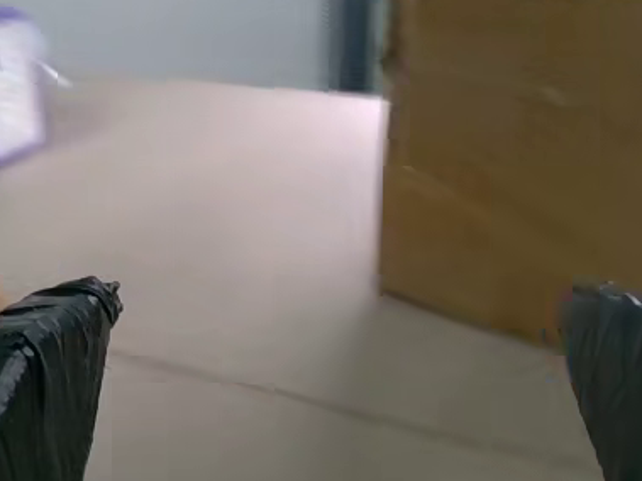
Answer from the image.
How much farther off is the spot at (319, 331) than the spot at (366, 447) in cm? Use a full sentence. How much farther the spot at (319, 331) is than the spot at (366, 447) from the camera: 5.7 centimetres.
How much farther off is the spot at (420, 65) than the spot at (636, 458) in cm? Use a full sentence. How much farther the spot at (420, 65) is than the spot at (636, 458) from the camera: 17.5 centimetres.
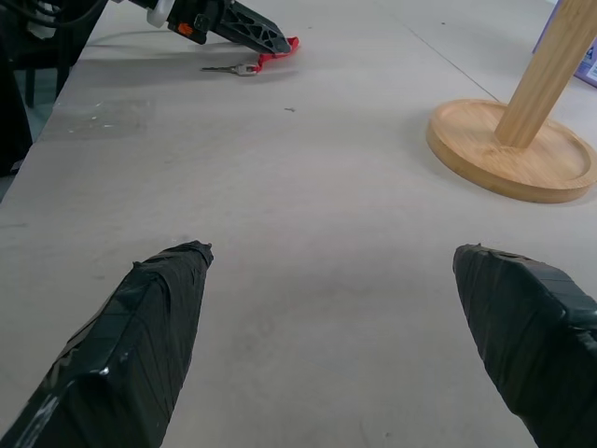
How much farther off is the spot at (311, 215) than the spot at (442, 426) in cm? Use a full sentence. How much farther the spot at (311, 215) is than the spot at (442, 426) from the camera: 8.2 centimetres.
How much farther off is the spot at (409, 40) than the spot at (380, 217) in cm? Use a full sentence. How much farther the spot at (409, 40) is than the spot at (380, 217) from the camera: 22.6 centimetres.
